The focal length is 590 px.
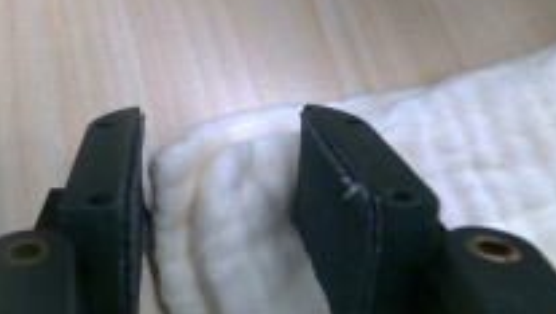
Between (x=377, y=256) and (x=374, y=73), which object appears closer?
(x=377, y=256)

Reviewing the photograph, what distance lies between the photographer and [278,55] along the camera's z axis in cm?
13.0

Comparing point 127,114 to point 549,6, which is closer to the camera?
point 127,114

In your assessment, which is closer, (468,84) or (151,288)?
(151,288)

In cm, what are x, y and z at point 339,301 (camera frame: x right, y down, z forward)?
(0.8, 1.9, 8.2)

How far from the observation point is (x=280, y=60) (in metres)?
0.130

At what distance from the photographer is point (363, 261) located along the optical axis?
75mm

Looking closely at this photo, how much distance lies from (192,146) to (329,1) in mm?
49

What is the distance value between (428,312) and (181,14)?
87 mm

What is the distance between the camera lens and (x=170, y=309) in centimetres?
10.6

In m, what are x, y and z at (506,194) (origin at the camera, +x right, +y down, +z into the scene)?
(0.043, 0.007, 0.123)

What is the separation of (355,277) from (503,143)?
0.211ft

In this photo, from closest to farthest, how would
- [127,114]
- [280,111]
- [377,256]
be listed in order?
[377,256]
[127,114]
[280,111]

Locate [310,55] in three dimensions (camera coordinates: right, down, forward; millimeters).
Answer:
(7, -23, 131)

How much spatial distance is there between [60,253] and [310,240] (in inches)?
1.82

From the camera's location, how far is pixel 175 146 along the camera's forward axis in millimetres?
117

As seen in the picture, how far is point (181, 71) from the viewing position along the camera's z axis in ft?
0.413

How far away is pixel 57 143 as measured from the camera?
0.116 metres

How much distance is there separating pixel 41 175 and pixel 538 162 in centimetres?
9.9

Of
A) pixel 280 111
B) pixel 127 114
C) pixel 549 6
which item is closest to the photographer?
pixel 127 114

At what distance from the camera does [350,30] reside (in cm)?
13.5

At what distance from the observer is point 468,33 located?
138 mm

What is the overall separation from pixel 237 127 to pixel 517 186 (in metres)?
0.055
